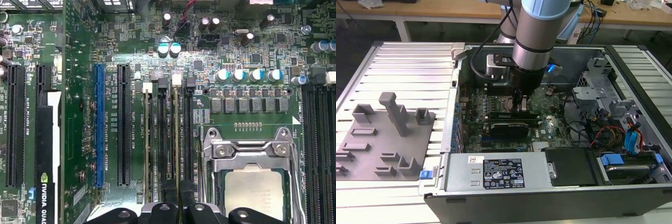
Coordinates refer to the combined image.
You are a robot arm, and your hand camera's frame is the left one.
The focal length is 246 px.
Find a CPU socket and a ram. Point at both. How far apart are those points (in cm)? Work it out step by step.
CPU socket: at (252, 183), depth ≈ 18.1 cm
Ram: at (176, 137), depth ≈ 17.3 cm
Gap across the image ≈ 6.8 cm
Depth gap = 18.1 − 17.3 = 0.8 cm
Distance = √(gap across the image² + depth gap²) = √(6.8² + 0.8²) = 6.8 cm
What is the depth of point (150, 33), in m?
0.193
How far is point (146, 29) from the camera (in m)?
0.194
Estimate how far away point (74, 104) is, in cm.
13.1
